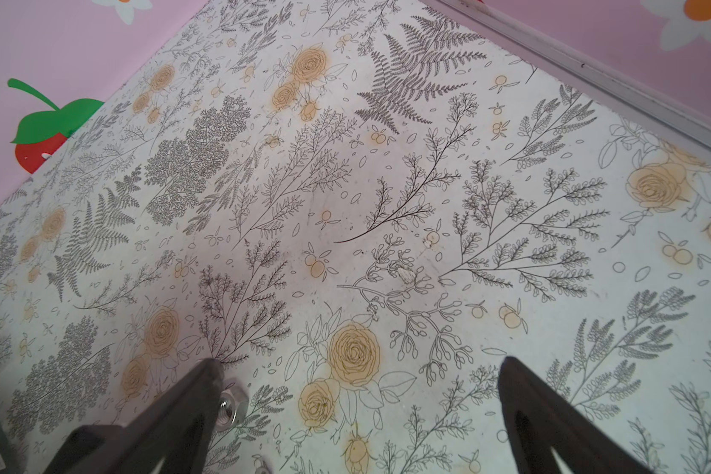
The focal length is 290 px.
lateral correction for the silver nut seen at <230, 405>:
left
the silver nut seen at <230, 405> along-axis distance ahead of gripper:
72 millimeters
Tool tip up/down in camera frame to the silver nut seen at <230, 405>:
down
